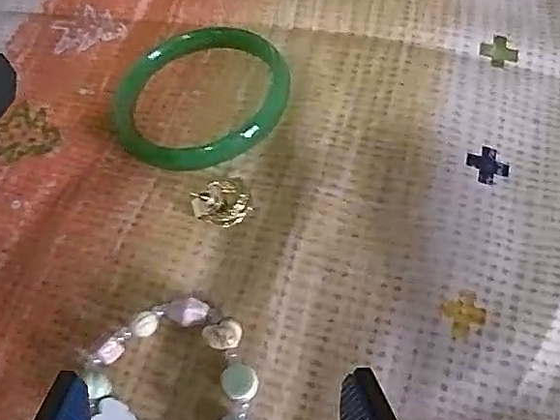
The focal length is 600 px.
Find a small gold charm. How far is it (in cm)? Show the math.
Location: (223, 202)
Edges: (192, 211), (249, 197)
Apparent size = √((249 − 192)² + (211 − 197)²) = 59 px
Physical size ≈ 2.1 cm
Depth = focal length × physical size ÷ apparent size = 600 × 2.1 ÷ 59 = 21.4 cm
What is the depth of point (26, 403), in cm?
19.1
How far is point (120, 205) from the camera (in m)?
0.223
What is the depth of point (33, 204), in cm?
23.1
